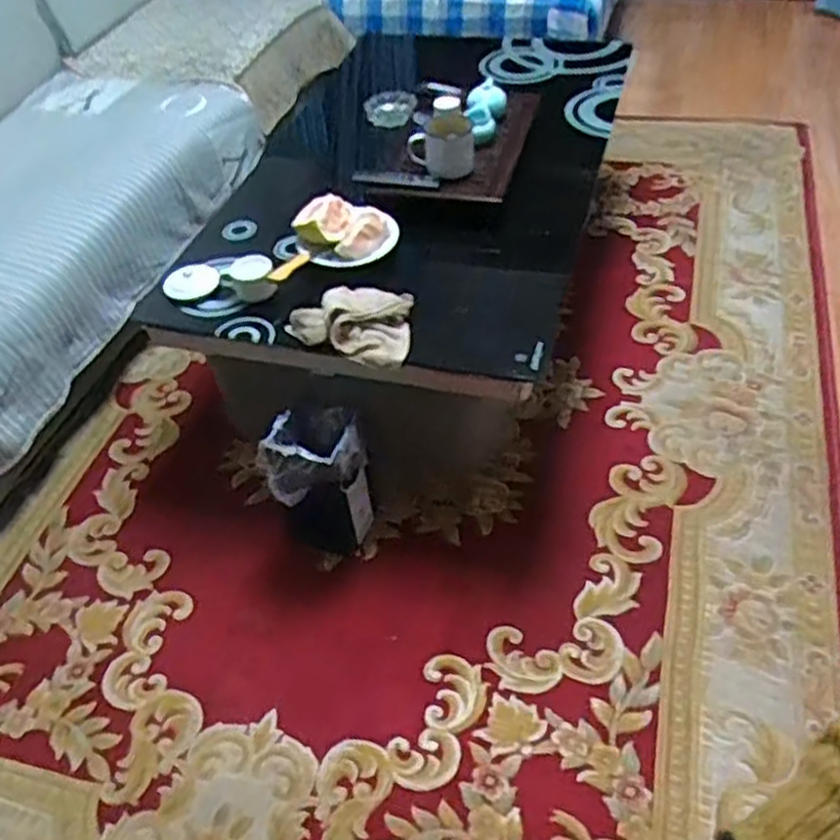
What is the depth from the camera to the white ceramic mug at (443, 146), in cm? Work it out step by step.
Edges: (448, 112), (448, 181)
Actual span parallel to the image plane ≈ 13.7 cm
Apparent span = 181 − 112 = 69 px
Focal length ≈ 780 px
Depth = focal length × actual span ÷ apparent span = 780 × 13.7 ÷ 69 = 154.9 cm
